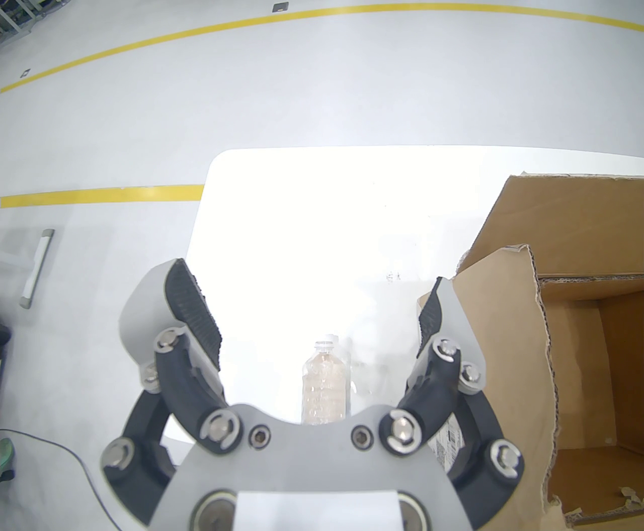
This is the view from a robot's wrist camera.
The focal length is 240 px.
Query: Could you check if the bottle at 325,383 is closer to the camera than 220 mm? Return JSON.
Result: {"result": false}
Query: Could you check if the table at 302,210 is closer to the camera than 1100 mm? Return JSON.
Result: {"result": true}
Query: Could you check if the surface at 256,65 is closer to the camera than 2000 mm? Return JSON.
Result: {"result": true}
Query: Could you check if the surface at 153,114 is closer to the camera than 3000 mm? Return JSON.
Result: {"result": true}
